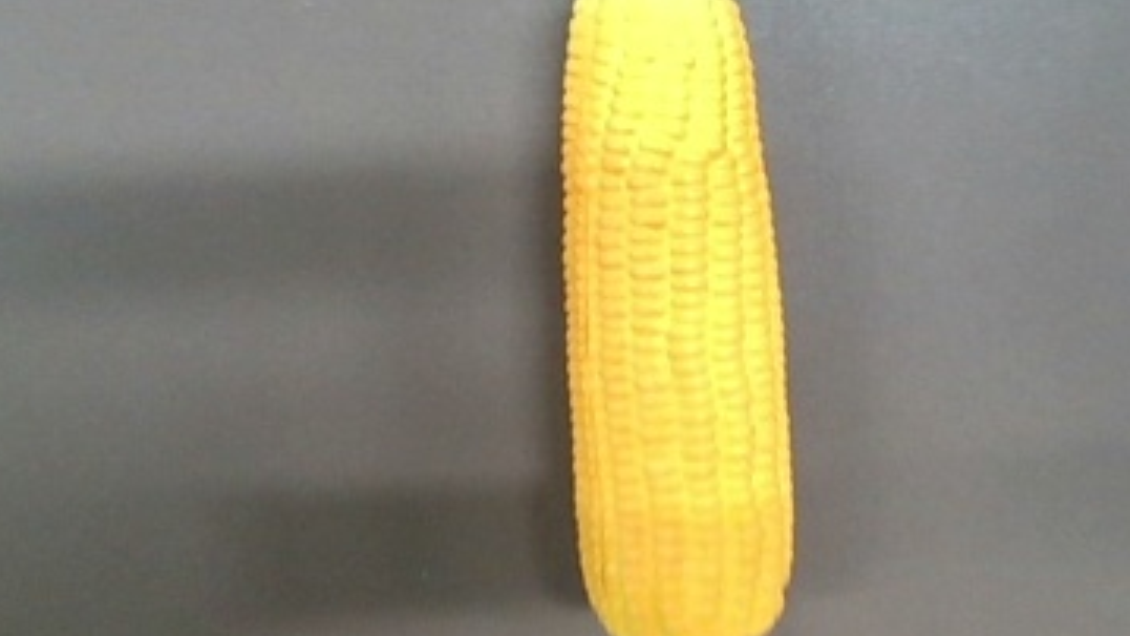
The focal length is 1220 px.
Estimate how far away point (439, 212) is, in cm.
29.5
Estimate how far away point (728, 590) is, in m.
0.270
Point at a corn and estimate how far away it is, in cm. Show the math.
Location: (672, 329)
Edges: (564, 299), (778, 286)
Span in pixels = √((778 − 564)² + (299 − 286)²) = 214 px
True span ≈ 4.7 cm
Depth = focal length × true span / span in pixels = 1220 × 4.7 / 214 = 26.8 cm
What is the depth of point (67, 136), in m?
0.289
